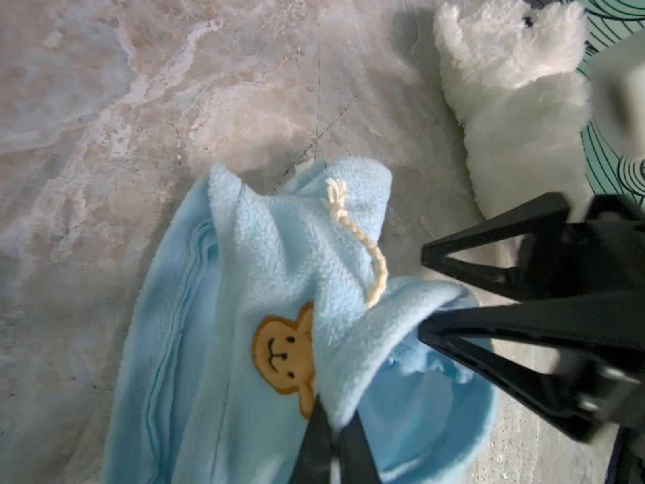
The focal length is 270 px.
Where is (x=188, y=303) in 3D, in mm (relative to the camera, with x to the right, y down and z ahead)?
(-65, 28, 133)

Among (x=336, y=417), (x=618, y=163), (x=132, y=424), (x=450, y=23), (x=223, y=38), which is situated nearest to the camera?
(x=336, y=417)

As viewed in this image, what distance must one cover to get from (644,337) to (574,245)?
0.074m

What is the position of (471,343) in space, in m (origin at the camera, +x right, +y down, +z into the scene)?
(0.073, 0.046, 0.129)

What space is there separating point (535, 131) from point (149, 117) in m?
0.289

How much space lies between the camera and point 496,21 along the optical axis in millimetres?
242

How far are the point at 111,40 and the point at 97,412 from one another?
17.9 cm

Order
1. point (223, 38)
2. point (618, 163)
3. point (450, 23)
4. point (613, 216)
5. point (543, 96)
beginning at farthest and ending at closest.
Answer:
1. point (618, 163)
2. point (450, 23)
3. point (543, 96)
4. point (223, 38)
5. point (613, 216)

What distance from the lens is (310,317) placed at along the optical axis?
0.312 ft

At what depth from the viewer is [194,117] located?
168mm

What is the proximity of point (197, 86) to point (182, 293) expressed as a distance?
0.399 feet

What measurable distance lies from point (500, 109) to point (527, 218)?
0.150 m

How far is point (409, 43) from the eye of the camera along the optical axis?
303 mm

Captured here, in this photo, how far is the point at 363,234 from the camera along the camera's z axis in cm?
10.8

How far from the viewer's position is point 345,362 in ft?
0.268

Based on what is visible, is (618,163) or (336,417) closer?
(336,417)

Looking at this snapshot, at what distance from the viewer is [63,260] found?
124 millimetres

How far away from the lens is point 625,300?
0.093 meters

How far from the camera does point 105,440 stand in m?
0.115

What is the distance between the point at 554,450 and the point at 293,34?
0.430 meters

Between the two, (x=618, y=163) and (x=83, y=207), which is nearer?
(x=83, y=207)

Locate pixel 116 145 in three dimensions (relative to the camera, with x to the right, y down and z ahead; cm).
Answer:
(-10.7, -4.7, 14.5)

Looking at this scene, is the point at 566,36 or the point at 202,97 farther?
the point at 566,36
